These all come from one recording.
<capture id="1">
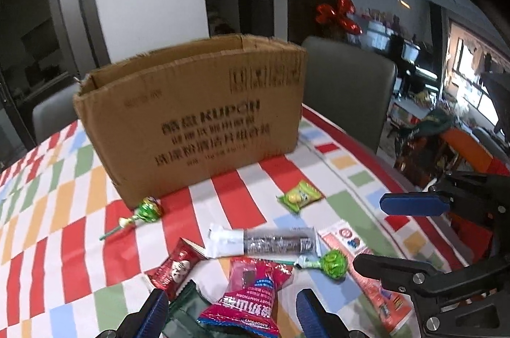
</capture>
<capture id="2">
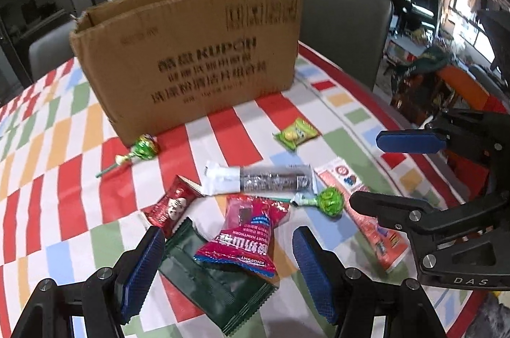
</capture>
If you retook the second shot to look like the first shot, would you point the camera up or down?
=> up
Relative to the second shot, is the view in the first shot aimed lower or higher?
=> higher
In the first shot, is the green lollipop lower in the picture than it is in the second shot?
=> yes
